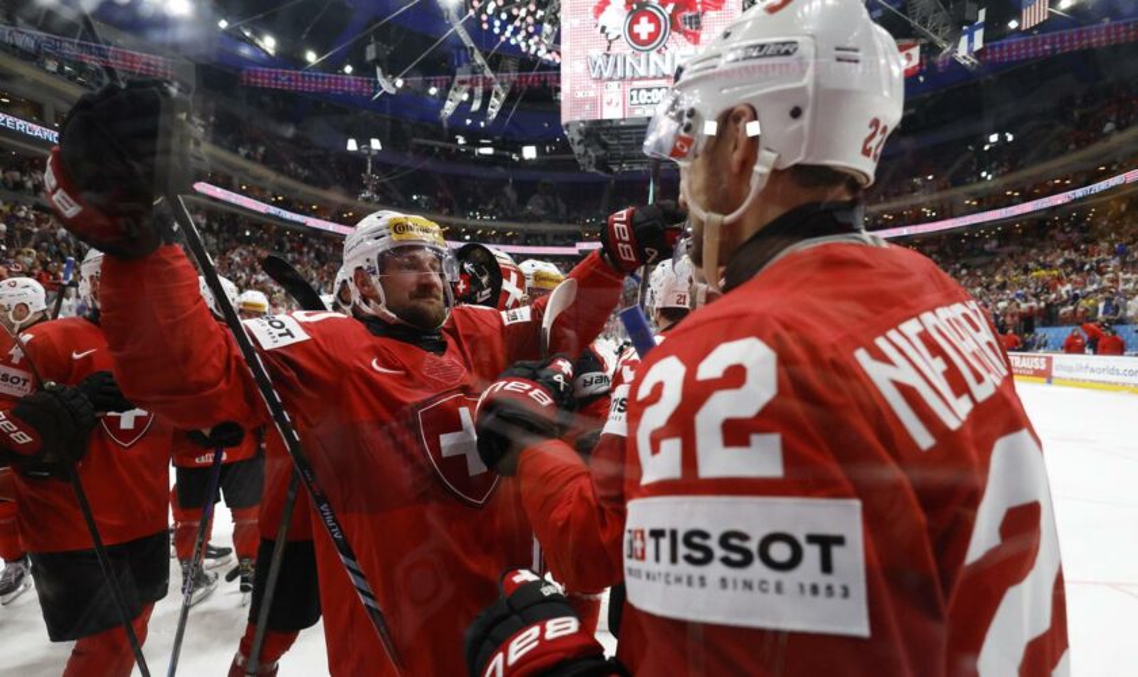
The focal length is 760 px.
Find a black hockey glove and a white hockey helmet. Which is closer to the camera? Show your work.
Black hockey glove: at (121, 165), depth ≈ 103.3 cm
White hockey helmet: at (388, 243), depth ≈ 177.7 cm
Depths: 103.3 < 177.7
Closer: black hockey glove
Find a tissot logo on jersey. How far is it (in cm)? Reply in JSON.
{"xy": [749, 561], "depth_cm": 69.4}
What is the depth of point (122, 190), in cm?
105.3
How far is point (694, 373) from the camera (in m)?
0.73
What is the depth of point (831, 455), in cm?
69.3
